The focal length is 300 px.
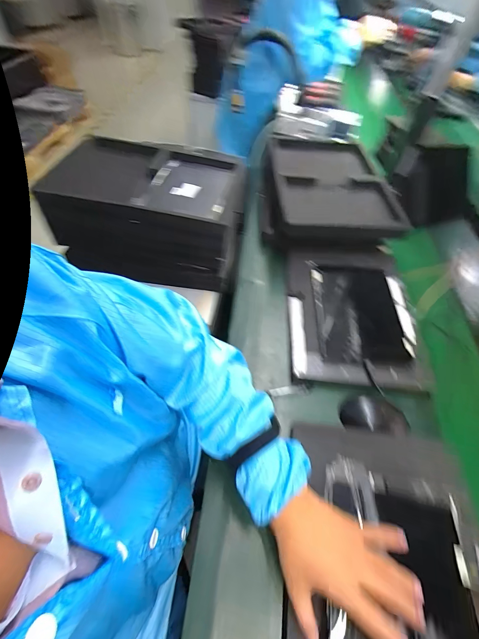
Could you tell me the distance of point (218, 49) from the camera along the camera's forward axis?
4.362 feet

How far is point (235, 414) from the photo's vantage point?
0.367 metres

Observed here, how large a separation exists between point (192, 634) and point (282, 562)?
0.513 ft

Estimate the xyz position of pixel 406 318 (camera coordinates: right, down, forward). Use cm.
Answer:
(33.7, -0.1, 60.1)

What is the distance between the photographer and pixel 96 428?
258 millimetres

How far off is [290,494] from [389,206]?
67.6 cm

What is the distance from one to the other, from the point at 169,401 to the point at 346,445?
28.5 centimetres

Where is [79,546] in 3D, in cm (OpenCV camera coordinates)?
(-13.0, 18.4, 24.1)

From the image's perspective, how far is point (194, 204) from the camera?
0.693 m

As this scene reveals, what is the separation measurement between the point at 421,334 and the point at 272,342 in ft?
1.157

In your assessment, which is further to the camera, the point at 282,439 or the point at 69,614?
the point at 282,439

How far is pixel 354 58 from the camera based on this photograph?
1021 millimetres

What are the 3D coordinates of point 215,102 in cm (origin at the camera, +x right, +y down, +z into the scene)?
(-12.7, -116.6, 159.9)

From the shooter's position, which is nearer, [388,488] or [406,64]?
[388,488]

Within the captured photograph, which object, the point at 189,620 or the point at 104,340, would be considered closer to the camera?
the point at 104,340

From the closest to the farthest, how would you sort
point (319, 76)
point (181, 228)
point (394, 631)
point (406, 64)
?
point (394, 631) < point (181, 228) < point (319, 76) < point (406, 64)

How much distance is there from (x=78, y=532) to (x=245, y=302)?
0.498 m

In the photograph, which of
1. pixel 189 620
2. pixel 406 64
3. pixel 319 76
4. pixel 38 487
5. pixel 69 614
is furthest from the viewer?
pixel 406 64

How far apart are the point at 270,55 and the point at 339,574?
1292mm

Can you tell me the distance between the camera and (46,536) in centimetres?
20.2

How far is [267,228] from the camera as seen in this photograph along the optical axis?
75.4 cm

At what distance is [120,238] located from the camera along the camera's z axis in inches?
26.81

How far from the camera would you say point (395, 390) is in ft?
1.782
